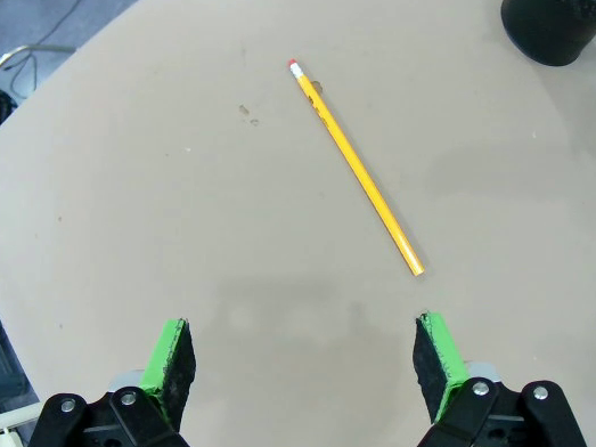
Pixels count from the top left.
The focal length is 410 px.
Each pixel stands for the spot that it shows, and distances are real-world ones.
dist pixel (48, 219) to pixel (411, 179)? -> 31 cm
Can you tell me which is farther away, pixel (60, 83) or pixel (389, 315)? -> pixel (60, 83)
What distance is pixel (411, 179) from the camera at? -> 29 cm
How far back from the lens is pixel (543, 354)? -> 26 cm
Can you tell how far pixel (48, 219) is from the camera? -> 33 cm
